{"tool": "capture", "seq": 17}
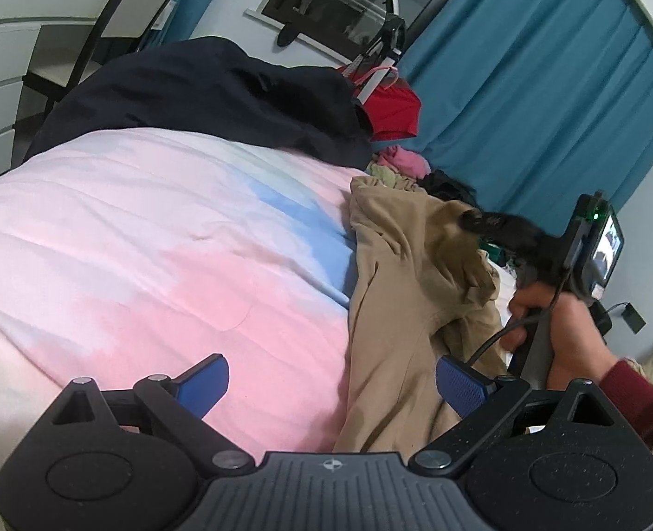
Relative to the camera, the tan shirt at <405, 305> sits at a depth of 326 millimetres.
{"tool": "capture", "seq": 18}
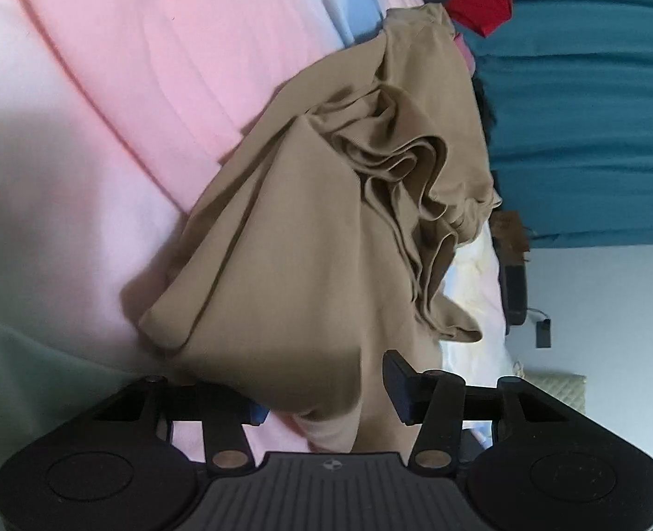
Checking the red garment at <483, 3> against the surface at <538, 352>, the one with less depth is the red garment at <483, 3>.
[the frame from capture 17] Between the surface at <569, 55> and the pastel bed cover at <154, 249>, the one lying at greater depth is the surface at <569, 55>.
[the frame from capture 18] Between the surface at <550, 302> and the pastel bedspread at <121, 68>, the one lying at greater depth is the surface at <550, 302>.
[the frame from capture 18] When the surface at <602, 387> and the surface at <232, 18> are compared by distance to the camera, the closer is the surface at <232, 18>.
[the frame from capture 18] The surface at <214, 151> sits 123 millimetres from the camera.
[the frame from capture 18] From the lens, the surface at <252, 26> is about 138 millimetres away.
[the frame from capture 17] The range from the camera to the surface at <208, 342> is 197 millimetres.
